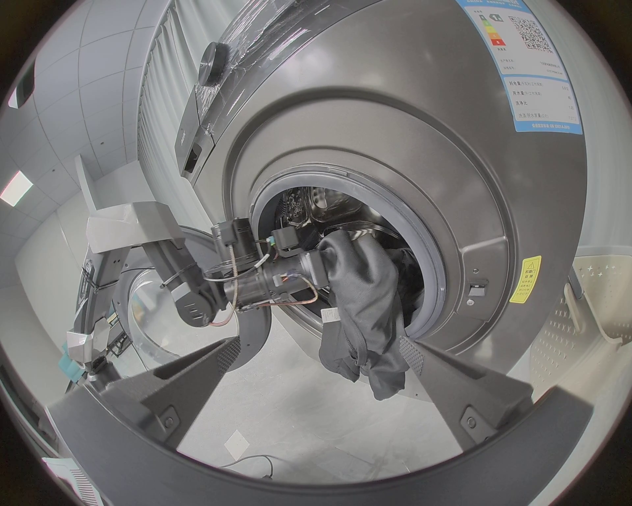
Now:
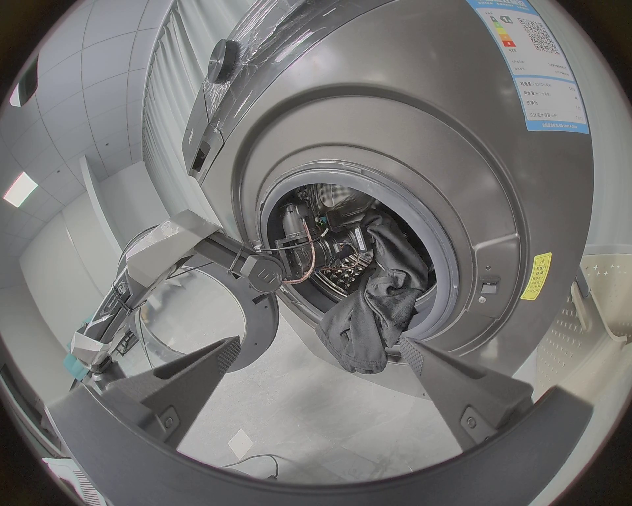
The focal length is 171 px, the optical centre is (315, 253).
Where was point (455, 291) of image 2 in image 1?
[442, 294]
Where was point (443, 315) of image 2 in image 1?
[431, 317]
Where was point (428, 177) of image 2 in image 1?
[413, 180]
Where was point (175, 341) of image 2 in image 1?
[168, 342]
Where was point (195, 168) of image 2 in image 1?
[187, 169]
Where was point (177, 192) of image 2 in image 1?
[171, 192]
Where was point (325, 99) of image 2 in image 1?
[311, 103]
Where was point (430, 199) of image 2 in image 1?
[415, 202]
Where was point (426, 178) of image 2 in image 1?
[412, 181]
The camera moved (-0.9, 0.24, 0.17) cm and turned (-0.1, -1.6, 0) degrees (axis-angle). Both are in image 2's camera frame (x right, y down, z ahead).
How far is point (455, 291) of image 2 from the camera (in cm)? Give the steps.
In image 1: (442, 294)
Lens distortion: too large to triangulate
Depth by eye ≈ 14.6 cm
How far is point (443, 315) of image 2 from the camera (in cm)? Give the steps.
In image 1: (431, 317)
Lens distortion: too large to triangulate
Depth by eye ≈ 17.2 cm
